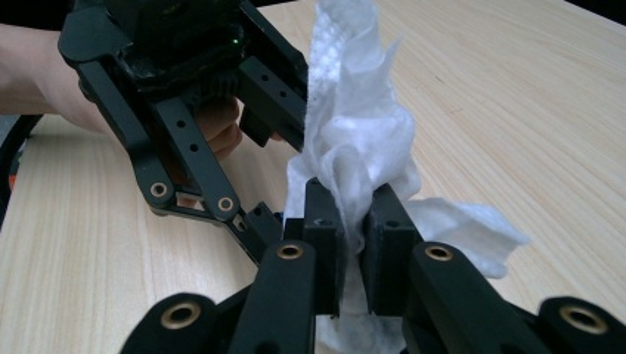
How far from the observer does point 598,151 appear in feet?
0.754

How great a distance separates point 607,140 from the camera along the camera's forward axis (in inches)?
9.34

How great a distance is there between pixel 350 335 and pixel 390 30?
35.2 centimetres

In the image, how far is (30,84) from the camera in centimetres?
17.5

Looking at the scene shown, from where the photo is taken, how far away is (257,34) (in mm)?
144

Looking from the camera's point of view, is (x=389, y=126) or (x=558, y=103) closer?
(x=389, y=126)

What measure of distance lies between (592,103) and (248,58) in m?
0.291

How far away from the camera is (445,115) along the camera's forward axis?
26.0 cm

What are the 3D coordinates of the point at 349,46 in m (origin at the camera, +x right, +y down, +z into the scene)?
(0.010, -0.037, 0.091)

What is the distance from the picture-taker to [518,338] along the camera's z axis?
0.046m

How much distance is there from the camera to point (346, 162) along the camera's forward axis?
0.086 m

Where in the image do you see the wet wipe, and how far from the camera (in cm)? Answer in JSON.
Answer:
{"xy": [355, 148], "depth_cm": 8.6}

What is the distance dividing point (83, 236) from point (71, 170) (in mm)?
64

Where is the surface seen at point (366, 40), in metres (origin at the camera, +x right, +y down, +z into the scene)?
(0.016, -0.039, 0.092)

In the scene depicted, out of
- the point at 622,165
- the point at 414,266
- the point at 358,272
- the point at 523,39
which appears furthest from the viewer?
the point at 523,39

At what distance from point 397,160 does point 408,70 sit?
0.796 feet

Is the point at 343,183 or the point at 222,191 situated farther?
the point at 222,191

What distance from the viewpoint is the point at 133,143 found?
0.355 feet
